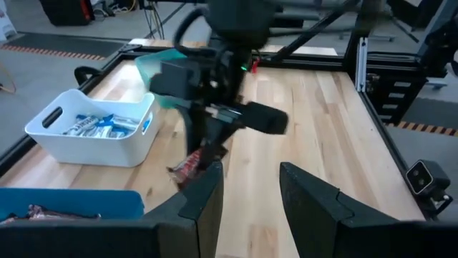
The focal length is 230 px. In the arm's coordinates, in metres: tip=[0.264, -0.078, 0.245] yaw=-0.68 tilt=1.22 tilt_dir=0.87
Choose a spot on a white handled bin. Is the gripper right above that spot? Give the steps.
White handled bin: at (105, 151)
Going straight down, the gripper lands: below the picture
Gap right in the picture ≈ -0.216 m
Gap up in the picture ≈ 0.208 m
Picture right, in the arm's axes = (cos(yaw), sin(yaw)) = (cos(-0.68), sin(-0.68)) = (0.778, -0.629)
Picture up, in the arm's axes = (-sin(yaw), cos(yaw)) = (0.629, 0.778)
Move = gap right * picture right + gap up * picture up = -0.216 * (0.778, -0.629) + 0.208 * (0.629, 0.778) = (-0.037, 0.298) m
Target = tip + move = (0.264, -0.078) + (-0.037, 0.298) = (0.227, 0.220) m
Length of the move = sqrt((-0.037)^2 + 0.298^2) = 0.300 m
Lined up (within 0.02 m)? 0.300 >= 0.02, so no
